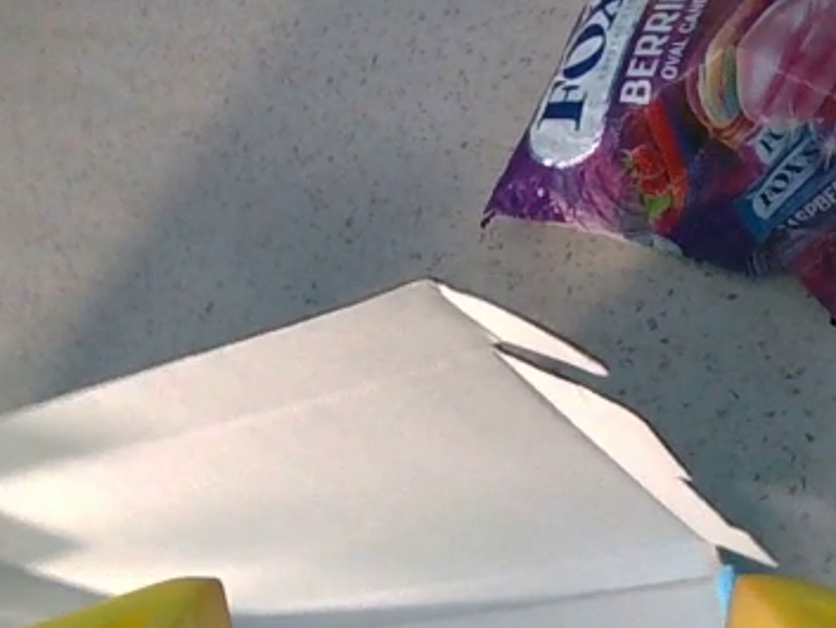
[request] In a straight line, how far is the purple candy bag at x=768, y=117 from the fingertips?
[reply] 0.226m.
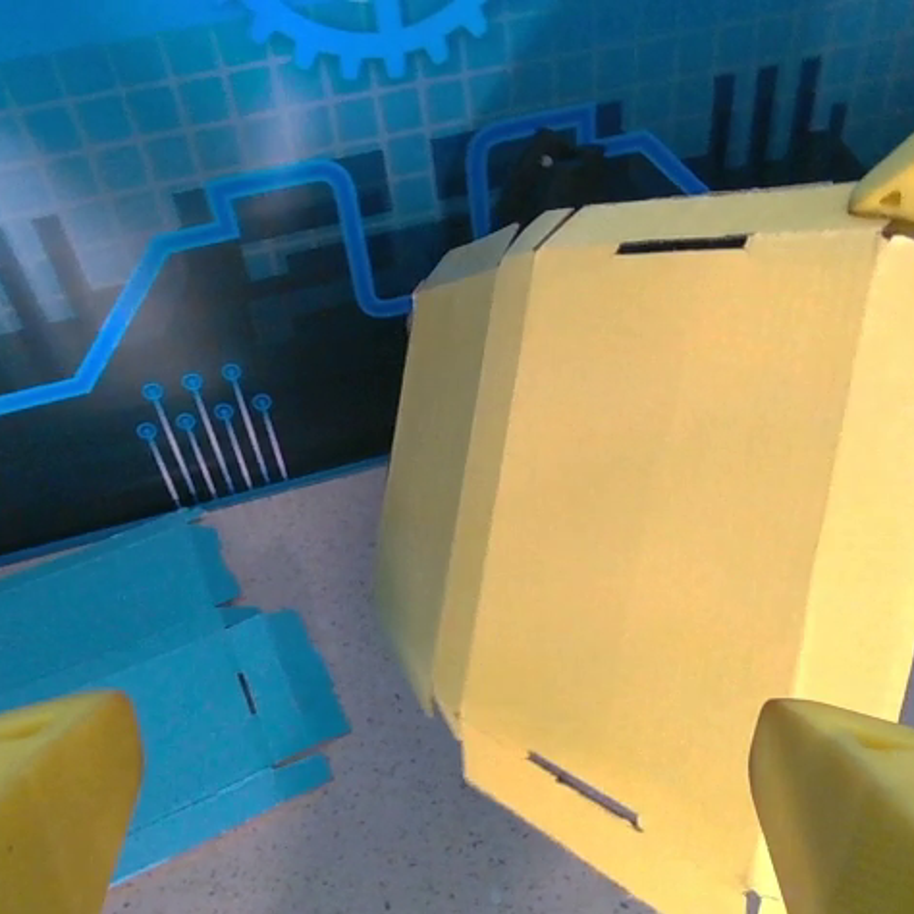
[request] In a straight line, how far is the box at x=685, y=540 from the fingertips?
[reply] 0.168m.
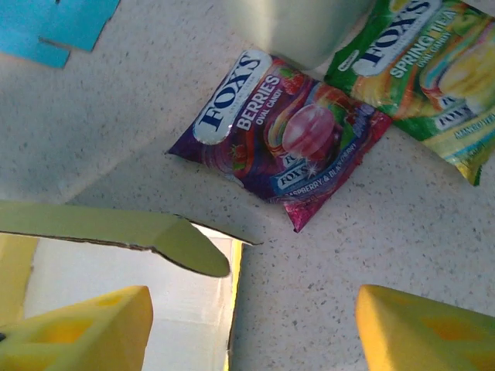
[request] In a straight line, how far is the purple sweet bag at x=283, y=148 from the fingertips?
[reply] 0.167m.
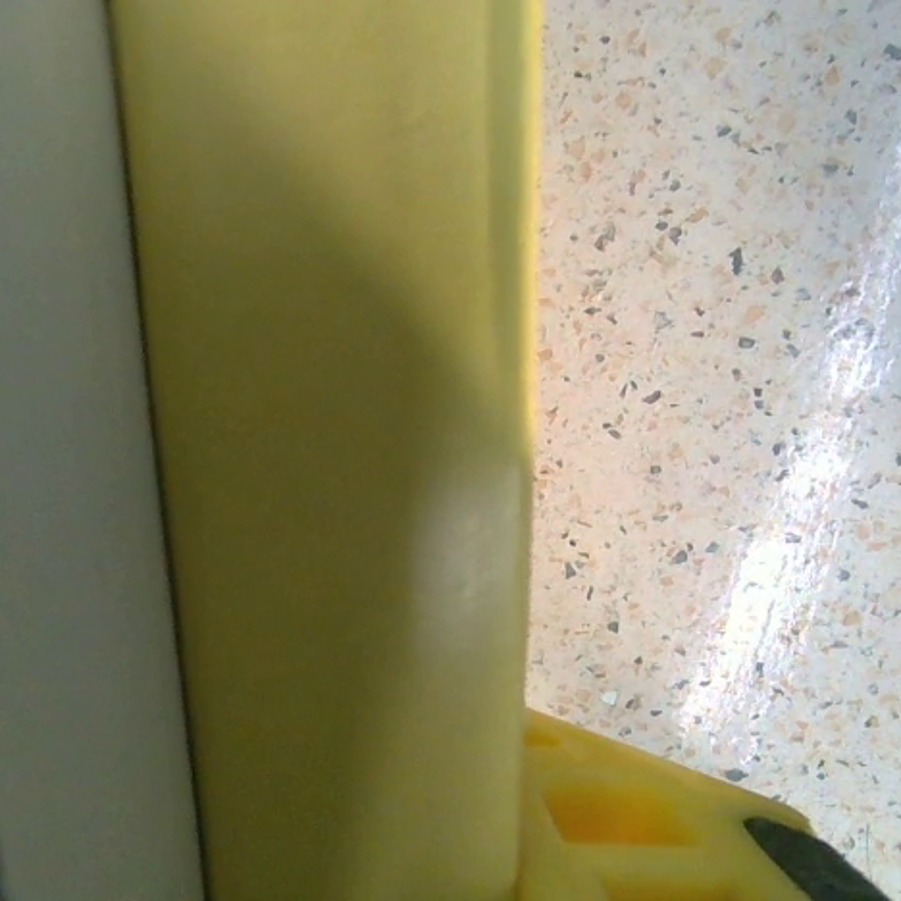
[request] In a straight line, how far is the box at x=330, y=484 from the fingertips?
[reply] 0.052m.
